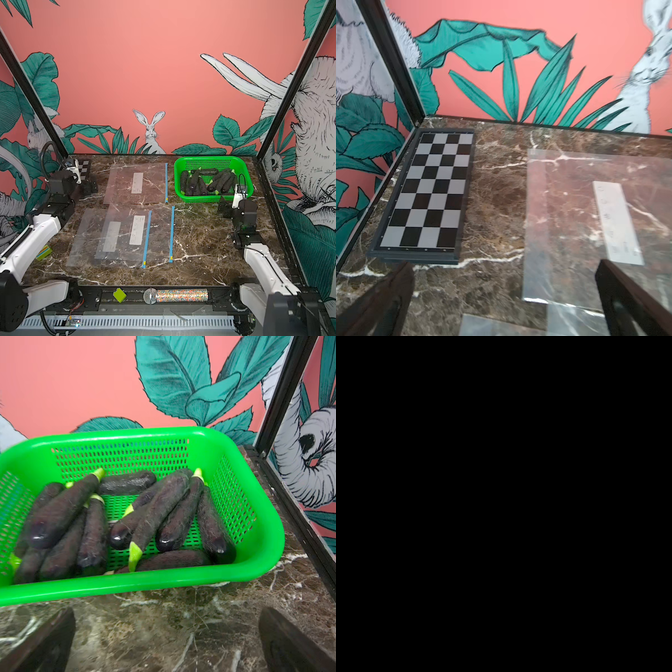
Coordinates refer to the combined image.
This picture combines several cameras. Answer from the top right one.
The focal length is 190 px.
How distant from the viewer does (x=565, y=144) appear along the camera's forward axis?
440mm

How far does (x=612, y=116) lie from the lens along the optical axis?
0.48 meters

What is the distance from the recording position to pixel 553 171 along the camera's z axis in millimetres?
395

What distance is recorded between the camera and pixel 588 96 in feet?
1.47

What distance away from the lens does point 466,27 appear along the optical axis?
1.222 ft

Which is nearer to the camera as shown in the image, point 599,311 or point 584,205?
point 599,311

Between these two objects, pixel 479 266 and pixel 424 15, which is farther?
pixel 424 15

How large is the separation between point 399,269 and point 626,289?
97 mm

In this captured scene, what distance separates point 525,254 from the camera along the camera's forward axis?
30.5cm

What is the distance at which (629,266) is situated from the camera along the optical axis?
0.965ft

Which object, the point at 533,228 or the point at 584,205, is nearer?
the point at 533,228

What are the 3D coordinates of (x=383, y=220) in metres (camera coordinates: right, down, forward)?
(-0.192, 0.077, 0.300)

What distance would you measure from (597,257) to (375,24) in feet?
1.86

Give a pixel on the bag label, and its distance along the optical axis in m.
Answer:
(617, 221), 0.335 m

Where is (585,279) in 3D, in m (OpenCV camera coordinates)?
(0.121, 0.155, 0.285)

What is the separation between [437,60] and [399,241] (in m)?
0.36

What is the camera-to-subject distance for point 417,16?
367 mm

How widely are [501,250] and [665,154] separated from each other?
16.16 inches
